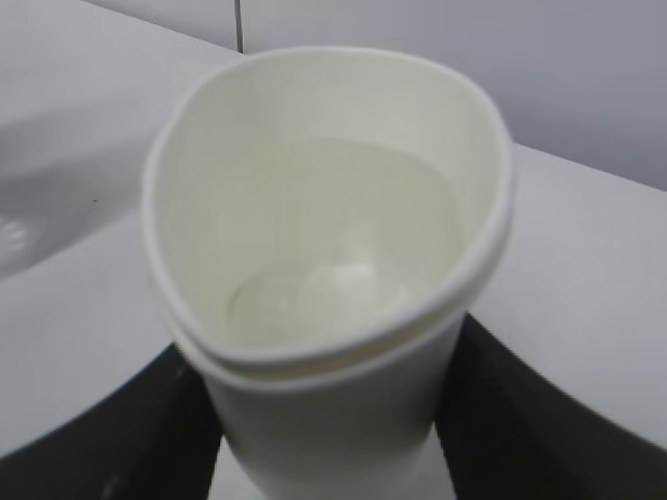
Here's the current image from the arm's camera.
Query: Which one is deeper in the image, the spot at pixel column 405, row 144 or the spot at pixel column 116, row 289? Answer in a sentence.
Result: The spot at pixel column 116, row 289 is further.
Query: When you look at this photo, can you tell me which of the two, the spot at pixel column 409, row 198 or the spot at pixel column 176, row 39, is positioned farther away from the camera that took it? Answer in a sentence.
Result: The spot at pixel column 176, row 39 sits farther back.
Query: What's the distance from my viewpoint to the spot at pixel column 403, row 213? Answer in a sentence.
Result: I'd say 12.3 cm.
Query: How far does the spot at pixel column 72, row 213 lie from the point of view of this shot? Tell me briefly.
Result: Maybe 24.9 cm.
